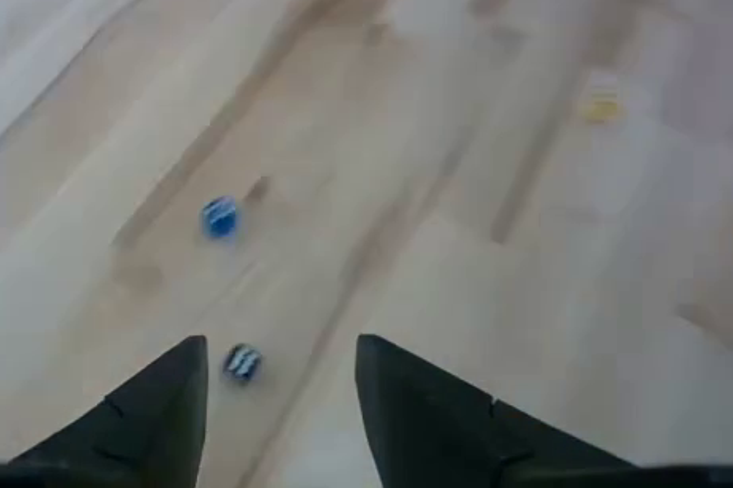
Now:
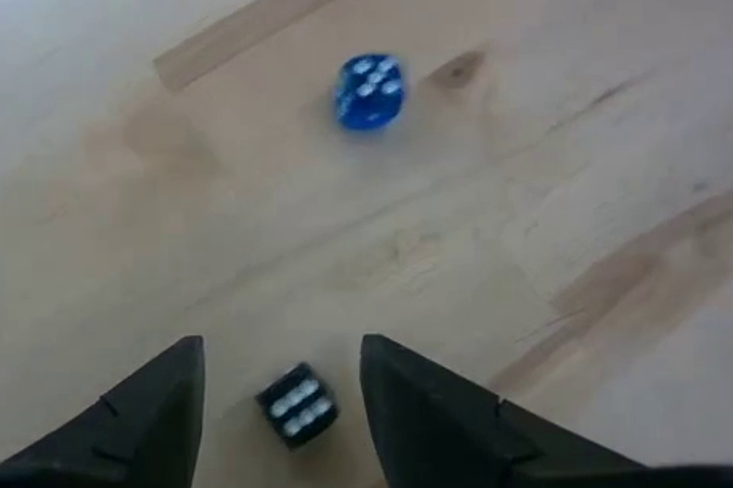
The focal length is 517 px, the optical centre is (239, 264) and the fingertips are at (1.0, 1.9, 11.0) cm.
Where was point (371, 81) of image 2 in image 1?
[218, 213]
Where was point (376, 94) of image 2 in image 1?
[222, 218]
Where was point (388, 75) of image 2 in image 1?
[225, 207]
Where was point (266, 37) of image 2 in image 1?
[163, 208]
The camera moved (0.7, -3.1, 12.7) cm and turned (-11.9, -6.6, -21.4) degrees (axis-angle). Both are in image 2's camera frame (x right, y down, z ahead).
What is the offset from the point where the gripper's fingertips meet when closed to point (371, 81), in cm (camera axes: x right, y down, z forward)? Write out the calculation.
Same point in image 1: (218, 213)
Lens distortion: small
With the camera's turn undone = (218, 213) rotated by (11.9, 6.6, 21.4) degrees = (318, 110)
Disparity in x = 318 - 371 = -53 px
Pixels from centre = 318 - 239 = 79 px
Depth = (focal length * move right - pixels from centre * move ahead) / disparity = (517 * 0.7 - 79 * 12.7) / (-53) = (361.9 - 1003.3) / (-53) = -641.4 / (-53) = 12.1 cm
Right of the camera = (x - centre x) * depth / focal length = (371 - 239) * 12.1 / 517 = 3.1 cm
Down from the camera = (y - centre y) * depth / focal length = (81 - 264) * 12.1 / 517 = -4.3 cm
From the fingertips = (right, down, depth) - fingertips = (3.1, -4.3, 12.1) - (1.0, 1.9, 11.0) = (2.1, -6.2, 1.1) cm
Between the fingers? no
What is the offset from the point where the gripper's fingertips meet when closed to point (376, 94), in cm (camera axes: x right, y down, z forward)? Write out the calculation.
Same point in image 1: (222, 218)
Lens distortion: small
With the camera's turn undone = (222, 218) rotated by (11.9, 6.6, 21.4) degrees = (320, 116)
Disparity in x = 320 - 376 = -56 px
Pixels from centre = 320 - 239 = 81 px
Depth = (focal length * move right - pixels from centre * move ahead) / disparity = (517 * 0.7 - 81 * 12.7) / (-56) = (361.9 - 1028.7) / (-56) = -666.8 / (-56) = 11.9 cm
Right of the camera = (x - centre x) * depth / focal length = (376 - 239) * 11.9 / 517 = 3.2 cm
Down from the camera = (y - centre y) * depth / focal length = (94 - 264) * 11.9 / 517 = -3.9 cm
From the fingertips = (right, down, depth) - fingertips = (3.2, -3.9, 11.9) - (1.0, 1.9, 11.0) = (2.2, -5.8, 0.9) cm
Between the fingers? no
